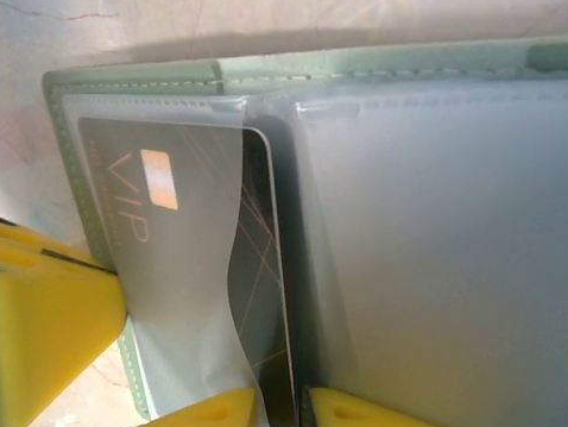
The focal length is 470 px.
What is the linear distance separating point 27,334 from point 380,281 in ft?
0.23

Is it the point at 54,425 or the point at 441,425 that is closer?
the point at 441,425

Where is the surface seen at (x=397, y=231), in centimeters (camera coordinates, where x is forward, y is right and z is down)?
(6.9, 1.7, 0.3)

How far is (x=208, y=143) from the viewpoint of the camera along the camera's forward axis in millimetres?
80

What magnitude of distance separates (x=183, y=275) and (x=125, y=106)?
36 millimetres

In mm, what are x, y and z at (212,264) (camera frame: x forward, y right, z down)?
(91, -14, 10)

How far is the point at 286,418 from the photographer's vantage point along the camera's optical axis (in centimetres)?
9.1

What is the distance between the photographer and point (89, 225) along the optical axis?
4.70 inches

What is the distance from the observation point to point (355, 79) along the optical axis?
0.07 m

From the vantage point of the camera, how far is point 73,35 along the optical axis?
99 mm

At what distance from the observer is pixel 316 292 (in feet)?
0.27

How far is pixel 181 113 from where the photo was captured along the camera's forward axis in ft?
0.27

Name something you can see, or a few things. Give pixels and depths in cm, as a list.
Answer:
- card (131, 227): 10.4 cm

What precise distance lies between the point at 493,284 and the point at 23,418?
9.1 centimetres

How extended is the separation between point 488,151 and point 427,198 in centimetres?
1.0

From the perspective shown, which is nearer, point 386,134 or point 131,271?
point 386,134

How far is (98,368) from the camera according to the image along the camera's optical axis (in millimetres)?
158
